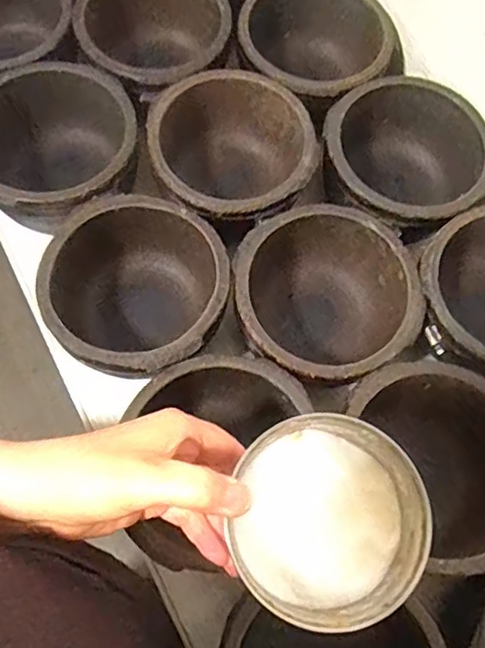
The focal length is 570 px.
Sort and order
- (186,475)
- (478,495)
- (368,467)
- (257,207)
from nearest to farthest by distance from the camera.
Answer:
(186,475), (368,467), (478,495), (257,207)

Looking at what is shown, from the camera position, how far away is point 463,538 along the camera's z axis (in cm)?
41.1

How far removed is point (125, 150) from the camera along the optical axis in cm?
47.7

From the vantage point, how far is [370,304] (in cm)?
51.4

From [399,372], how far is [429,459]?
0.256ft

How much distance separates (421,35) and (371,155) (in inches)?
4.45

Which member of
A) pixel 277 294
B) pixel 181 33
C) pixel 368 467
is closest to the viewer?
pixel 368 467

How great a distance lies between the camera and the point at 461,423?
0.433 meters

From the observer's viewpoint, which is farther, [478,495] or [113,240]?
[113,240]

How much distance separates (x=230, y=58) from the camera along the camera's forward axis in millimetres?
533

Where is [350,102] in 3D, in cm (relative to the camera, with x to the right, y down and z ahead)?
(9.7, -19.8, 50.8)

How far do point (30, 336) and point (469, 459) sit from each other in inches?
49.15

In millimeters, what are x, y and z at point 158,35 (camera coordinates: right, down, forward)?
(-86, -296, 579)

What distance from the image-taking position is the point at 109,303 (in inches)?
20.56

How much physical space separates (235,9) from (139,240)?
24.2 cm

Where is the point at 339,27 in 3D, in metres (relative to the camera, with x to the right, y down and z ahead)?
(0.103, -0.317, 0.607)

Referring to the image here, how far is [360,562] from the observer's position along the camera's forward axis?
31.7 cm

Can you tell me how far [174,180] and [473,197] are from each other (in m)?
0.252

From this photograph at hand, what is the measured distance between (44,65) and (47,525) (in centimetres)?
40.1

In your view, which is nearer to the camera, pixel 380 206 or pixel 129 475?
pixel 129 475

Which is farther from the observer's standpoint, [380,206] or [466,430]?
[380,206]

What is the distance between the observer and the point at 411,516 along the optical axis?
303mm

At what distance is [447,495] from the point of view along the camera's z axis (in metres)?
0.429
